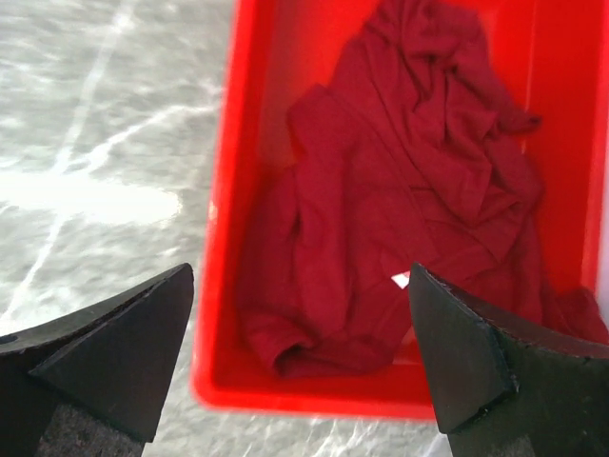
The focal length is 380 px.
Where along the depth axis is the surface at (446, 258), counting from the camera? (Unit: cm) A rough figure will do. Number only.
33
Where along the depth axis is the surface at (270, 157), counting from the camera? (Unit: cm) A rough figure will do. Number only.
33
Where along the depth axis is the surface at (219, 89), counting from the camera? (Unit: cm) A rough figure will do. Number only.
33
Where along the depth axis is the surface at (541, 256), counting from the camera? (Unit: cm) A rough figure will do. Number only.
32
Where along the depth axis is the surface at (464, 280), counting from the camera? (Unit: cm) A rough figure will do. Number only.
33
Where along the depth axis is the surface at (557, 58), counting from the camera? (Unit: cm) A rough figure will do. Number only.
33
